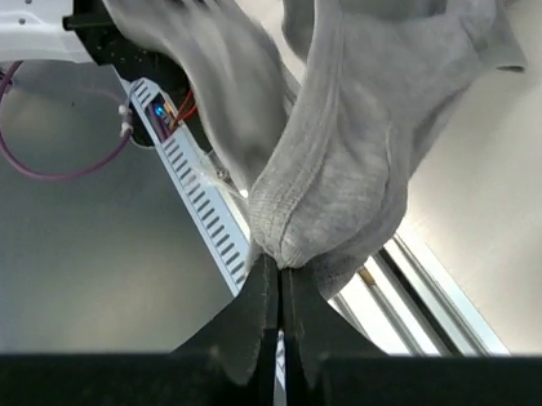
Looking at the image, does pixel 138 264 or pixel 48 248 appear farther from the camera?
pixel 48 248

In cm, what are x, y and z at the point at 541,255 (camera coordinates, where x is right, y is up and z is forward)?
(18.7, -3.7, 34.2)

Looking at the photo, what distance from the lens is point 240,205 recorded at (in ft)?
1.599

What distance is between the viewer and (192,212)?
1.680ft

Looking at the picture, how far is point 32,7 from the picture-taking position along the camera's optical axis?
1.373 feet

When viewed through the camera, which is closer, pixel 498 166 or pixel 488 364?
pixel 488 364

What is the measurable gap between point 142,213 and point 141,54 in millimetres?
178

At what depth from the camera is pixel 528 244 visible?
34.7 cm

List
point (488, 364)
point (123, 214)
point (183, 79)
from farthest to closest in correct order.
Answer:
point (123, 214) > point (183, 79) > point (488, 364)

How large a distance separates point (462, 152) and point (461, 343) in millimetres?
142

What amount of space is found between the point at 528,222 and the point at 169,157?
0.354m

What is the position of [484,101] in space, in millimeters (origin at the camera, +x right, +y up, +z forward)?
(164, 78, 381)

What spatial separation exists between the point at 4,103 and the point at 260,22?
44.4 cm

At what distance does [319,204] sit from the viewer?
0.138 m

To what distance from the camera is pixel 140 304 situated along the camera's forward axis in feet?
1.734

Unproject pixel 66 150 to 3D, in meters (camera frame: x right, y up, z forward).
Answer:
(-0.258, 0.067, 0.644)

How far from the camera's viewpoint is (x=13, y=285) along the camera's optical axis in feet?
2.131

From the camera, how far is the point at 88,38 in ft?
1.394

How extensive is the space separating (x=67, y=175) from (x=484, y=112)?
1.586 ft

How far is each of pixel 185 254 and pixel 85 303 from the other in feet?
0.493

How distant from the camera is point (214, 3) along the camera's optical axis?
1.826 ft

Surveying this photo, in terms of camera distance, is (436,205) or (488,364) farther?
(436,205)

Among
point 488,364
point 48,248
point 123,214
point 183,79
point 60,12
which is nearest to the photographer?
point 488,364
